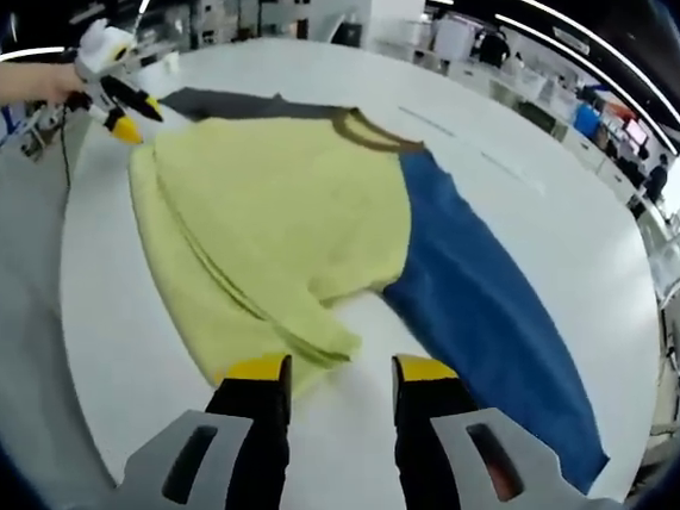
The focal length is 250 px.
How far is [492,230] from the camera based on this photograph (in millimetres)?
227

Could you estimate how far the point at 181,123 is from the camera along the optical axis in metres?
0.309

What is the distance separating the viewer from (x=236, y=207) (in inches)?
8.02

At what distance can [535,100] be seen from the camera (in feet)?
4.329

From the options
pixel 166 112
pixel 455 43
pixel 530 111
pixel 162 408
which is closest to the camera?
pixel 162 408

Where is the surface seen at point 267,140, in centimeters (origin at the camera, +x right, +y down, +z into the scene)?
(-8.9, -14.0, 27.7)

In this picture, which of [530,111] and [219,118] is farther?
[530,111]

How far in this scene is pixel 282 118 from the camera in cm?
31.9

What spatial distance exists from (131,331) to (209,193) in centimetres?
14.3

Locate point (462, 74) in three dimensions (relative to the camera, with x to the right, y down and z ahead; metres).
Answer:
(1.090, -1.585, 1.617)

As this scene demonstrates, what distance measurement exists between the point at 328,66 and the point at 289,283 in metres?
0.720

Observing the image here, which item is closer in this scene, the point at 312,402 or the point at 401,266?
the point at 312,402

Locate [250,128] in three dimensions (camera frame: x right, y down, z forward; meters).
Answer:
(-0.121, -0.171, 0.296)

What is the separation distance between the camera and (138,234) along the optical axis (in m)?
0.180

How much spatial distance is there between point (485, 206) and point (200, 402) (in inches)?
12.41

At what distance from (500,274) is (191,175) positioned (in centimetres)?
31.8

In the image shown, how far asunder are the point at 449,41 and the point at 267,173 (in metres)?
2.489

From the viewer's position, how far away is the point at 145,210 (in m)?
0.192

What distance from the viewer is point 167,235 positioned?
0.586ft

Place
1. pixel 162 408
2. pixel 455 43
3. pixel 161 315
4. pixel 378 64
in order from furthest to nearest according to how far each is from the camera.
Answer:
pixel 455 43, pixel 378 64, pixel 161 315, pixel 162 408

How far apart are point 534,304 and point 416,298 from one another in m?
0.122

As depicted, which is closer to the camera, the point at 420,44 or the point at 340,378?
the point at 340,378

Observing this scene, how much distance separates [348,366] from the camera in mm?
141
